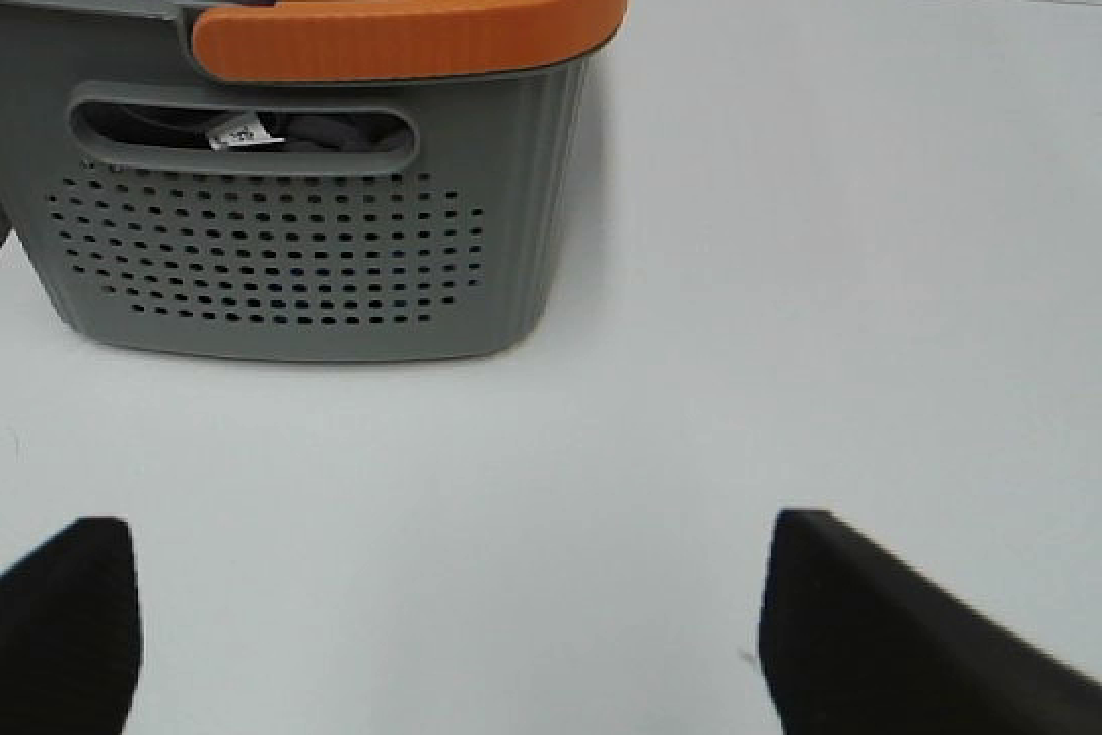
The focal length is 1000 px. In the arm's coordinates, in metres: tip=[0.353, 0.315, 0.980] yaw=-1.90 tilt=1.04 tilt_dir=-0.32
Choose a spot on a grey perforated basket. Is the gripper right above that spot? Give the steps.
Grey perforated basket: at (415, 252)
Going straight down, the gripper lands: below the picture
Error right in the picture ≈ -0.012 m
Error up in the picture ≈ 0.221 m
Picture right, in the arm's axes = (cos(yaw), sin(yaw)) = (cos(-1.90), sin(-1.90)) = (-0.323, -0.946)
Picture up, in the arm's axes = (-sin(yaw), cos(yaw)) = (0.946, -0.323)
Move = error right × picture right + error up × picture up = -0.012 × (-0.323, -0.946) + 0.221 × (0.946, -0.323) = (0.213, -0.060) m
New position = tip + move = (0.353, 0.315) + (0.213, -0.060) = (0.566, 0.255) m
Distance to move = √(0.213² + (-0.060)²) = 0.221 m
Lined up (within 0.02 m)? 0.221 ≥ 0.02, so no
